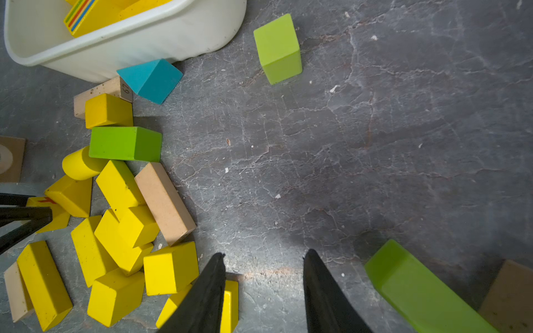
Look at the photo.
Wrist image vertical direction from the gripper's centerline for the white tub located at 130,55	up
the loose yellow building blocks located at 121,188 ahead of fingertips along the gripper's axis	0.094 m
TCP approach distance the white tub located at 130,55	0.129 m
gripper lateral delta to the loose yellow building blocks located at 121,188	left 0.144 m
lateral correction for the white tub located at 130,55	left
